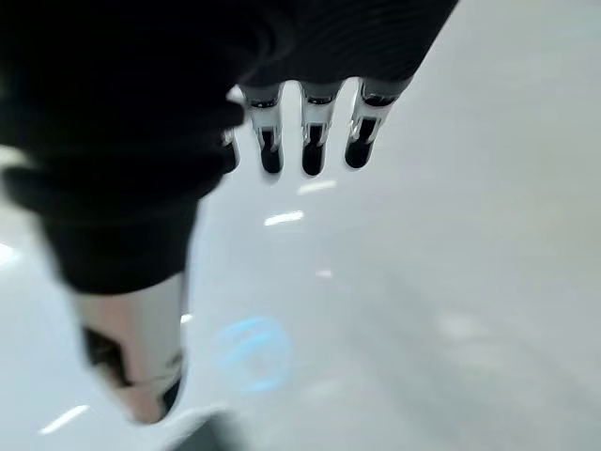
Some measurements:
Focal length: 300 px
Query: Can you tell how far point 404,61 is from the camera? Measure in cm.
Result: About 8.4 cm.
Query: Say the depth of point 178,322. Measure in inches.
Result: About 3.3 in.
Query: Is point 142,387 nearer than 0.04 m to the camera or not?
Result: No.
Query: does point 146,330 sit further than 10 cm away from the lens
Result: No.
